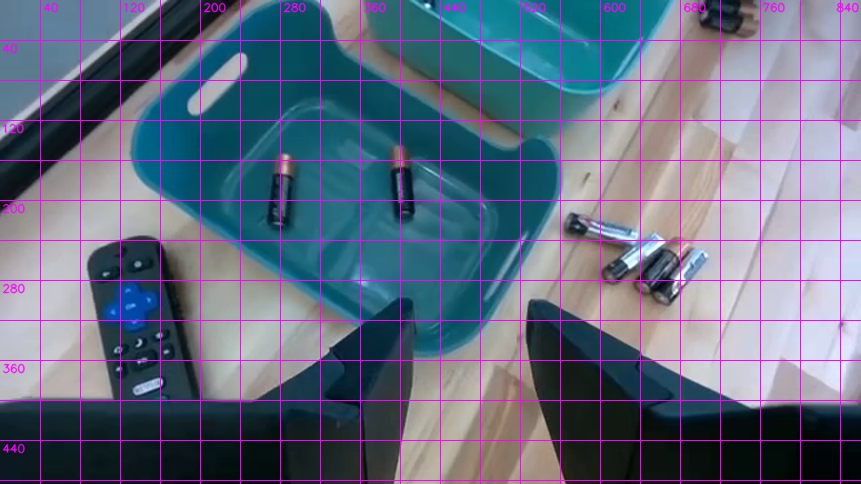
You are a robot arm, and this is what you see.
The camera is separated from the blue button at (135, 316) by 0.243 m.
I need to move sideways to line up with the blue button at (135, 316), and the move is 0.179 m to the left.
